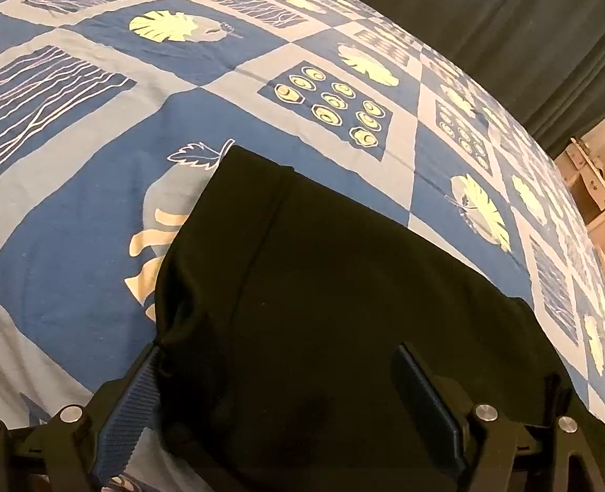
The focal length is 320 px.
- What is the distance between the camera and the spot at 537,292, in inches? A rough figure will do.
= 14
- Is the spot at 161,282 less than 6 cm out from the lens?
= Nope.
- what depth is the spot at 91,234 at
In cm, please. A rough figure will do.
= 15
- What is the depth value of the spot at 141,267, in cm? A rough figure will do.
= 15
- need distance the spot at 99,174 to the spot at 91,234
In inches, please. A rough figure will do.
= 2
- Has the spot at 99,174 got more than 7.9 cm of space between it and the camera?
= Yep.
